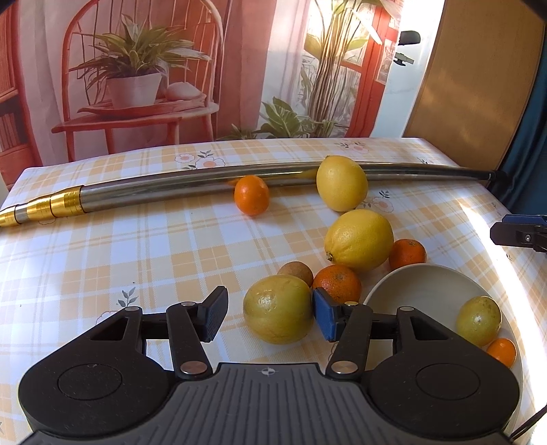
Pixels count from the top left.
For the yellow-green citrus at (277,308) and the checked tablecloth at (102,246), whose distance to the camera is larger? the checked tablecloth
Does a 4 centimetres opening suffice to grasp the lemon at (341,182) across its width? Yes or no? no
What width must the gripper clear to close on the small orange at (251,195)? 3.5 centimetres
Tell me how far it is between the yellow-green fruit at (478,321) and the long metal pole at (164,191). 31.8 centimetres
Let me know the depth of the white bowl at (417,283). 19.9 centimetres
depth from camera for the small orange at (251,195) 23.8 centimetres
